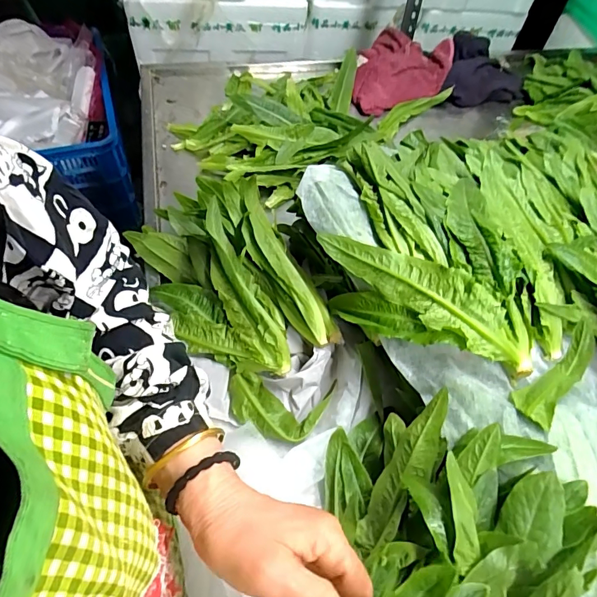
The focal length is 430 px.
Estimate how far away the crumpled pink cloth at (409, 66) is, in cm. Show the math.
Edge pixels: (356, 70), (449, 70)
Actual size ≈ 18.9 cm
Size in the image = 449 - 356 = 93 px
Distance = focal length · actual size / size in the image = 430 · 18.9 / 93 = 87.4 cm
